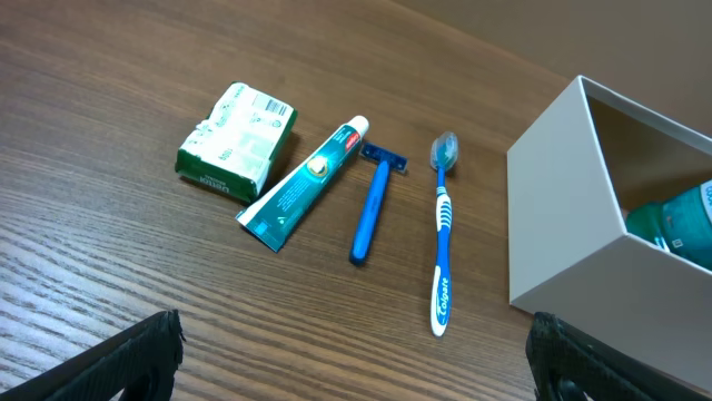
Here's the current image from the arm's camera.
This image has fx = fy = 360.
[request] From the camera's viewpoint, on which side of the blue razor at pixel (392, 162) is the mouthwash bottle at pixel (671, 223) not located: left or right?
[reply] left
[request] Suppose the mouthwash bottle at pixel (671, 223) gets towed away from the blue razor at pixel (392, 162). Which side of the mouthwash bottle at pixel (671, 223) is at the back, right or left?
[reply] left
